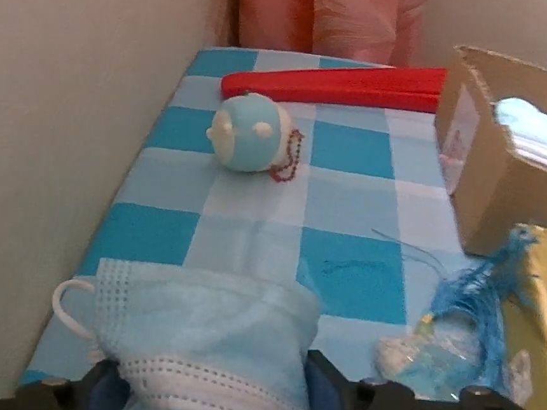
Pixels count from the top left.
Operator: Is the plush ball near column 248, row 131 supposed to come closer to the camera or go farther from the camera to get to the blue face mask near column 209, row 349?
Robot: Closer
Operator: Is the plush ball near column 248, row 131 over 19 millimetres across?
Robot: Yes
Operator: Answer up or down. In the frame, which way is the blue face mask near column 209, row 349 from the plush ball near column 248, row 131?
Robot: Down
